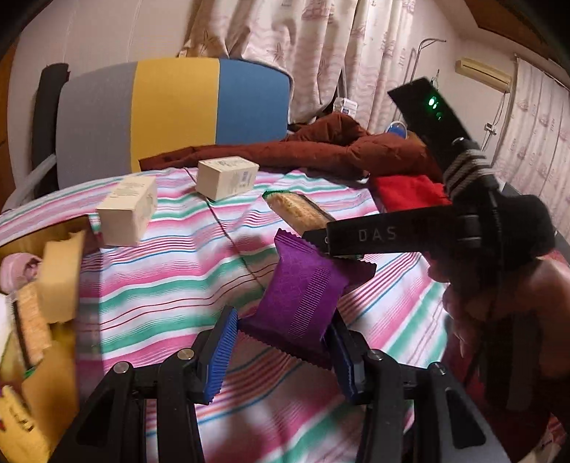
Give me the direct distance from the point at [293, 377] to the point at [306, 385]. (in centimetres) About 1.2 cm.
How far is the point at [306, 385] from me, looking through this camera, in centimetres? About 14.1 cm.
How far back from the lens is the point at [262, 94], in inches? About 36.7 in.
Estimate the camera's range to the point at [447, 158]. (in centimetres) About 8.8 cm.
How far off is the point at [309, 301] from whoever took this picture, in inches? About 3.9 in.
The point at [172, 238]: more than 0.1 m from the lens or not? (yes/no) Yes.
